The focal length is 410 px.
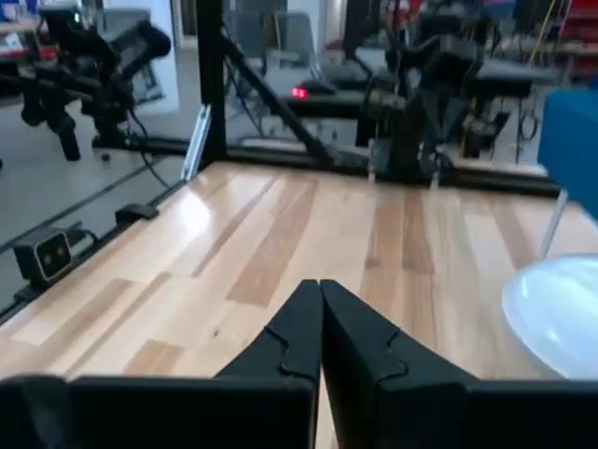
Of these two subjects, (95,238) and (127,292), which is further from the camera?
(95,238)

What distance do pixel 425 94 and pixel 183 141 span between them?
532mm

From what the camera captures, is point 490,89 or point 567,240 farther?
point 490,89

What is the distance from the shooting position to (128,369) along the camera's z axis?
333 millimetres

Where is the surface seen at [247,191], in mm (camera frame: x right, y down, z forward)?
(-87, -55, 675)

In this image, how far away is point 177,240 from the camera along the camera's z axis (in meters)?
0.526

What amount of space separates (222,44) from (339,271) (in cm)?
47.0

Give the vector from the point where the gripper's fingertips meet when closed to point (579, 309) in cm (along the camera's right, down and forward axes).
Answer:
(10.0, 1.3, 4.7)

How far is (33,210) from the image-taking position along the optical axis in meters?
2.430

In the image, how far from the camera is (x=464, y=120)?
0.528m

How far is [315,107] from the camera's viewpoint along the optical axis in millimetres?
1109

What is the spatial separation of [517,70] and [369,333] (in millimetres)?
1273

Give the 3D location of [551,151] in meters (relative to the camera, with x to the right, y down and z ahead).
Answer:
(0.230, -0.067, 0.379)

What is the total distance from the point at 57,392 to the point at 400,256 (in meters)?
0.505

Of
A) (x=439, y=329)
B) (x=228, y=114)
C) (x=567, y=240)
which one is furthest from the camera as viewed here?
(x=228, y=114)

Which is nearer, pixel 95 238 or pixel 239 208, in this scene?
pixel 95 238

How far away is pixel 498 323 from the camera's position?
41.1 centimetres

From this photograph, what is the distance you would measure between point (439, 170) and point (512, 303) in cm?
60.3

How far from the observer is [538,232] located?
1.931 feet

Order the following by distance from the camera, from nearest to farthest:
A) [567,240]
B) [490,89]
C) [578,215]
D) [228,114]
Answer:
[567,240], [578,215], [228,114], [490,89]

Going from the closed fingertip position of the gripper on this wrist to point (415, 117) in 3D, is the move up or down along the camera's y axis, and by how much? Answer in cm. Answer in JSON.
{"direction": "up", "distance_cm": 15.6}

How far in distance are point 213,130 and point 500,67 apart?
0.865 metres

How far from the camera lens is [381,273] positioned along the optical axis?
18.91 inches

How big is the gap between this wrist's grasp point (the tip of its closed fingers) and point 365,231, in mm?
469

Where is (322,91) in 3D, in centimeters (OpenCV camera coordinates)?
(6.2, -36.7, 112.7)

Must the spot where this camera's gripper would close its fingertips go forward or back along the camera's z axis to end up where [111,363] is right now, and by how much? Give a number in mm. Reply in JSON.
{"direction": "forward", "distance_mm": 228}

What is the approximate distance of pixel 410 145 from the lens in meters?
0.711
